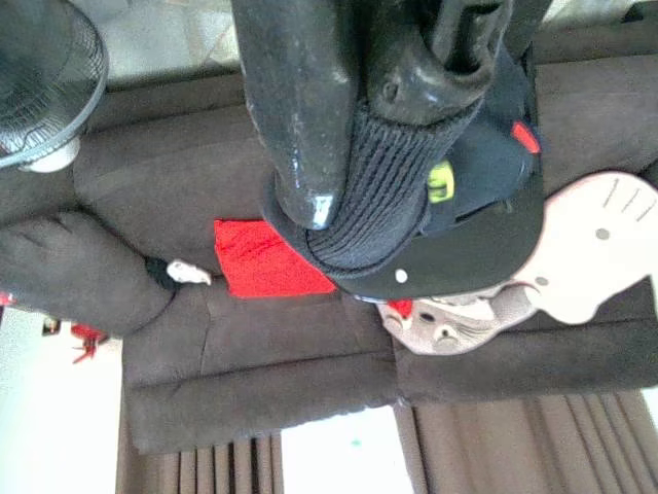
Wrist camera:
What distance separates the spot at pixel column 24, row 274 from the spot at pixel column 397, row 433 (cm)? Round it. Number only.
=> 123
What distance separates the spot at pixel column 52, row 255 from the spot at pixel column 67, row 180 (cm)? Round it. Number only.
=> 17
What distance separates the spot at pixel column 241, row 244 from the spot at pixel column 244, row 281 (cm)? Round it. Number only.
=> 15
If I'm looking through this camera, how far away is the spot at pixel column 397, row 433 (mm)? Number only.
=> 1475
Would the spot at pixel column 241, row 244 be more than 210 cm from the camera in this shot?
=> no
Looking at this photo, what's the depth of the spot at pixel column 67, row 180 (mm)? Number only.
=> 912
